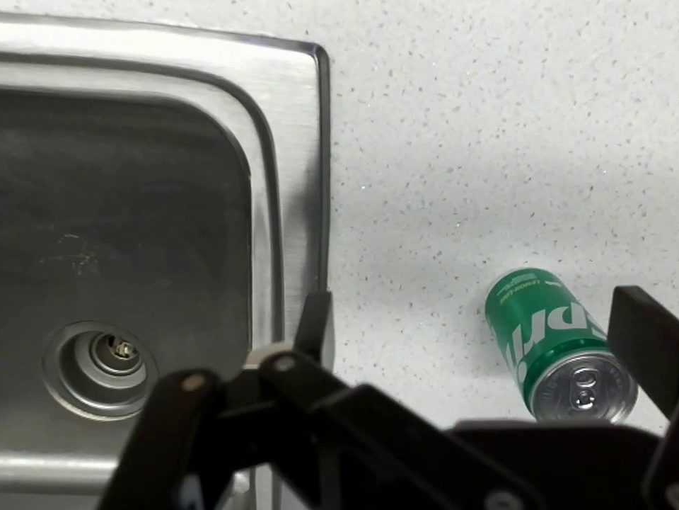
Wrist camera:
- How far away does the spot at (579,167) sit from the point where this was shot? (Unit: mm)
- 312 millimeters from the camera.
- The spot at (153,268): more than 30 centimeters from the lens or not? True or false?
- true
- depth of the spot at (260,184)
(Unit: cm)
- Somewhere near 31.2 centimeters.
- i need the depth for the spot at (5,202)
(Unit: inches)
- Roughly 18.4 inches.
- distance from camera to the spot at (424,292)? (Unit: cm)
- Roughly 34.3 centimeters from the viewpoint.
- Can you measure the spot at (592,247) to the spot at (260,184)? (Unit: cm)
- That's roughly 21.5 centimeters.
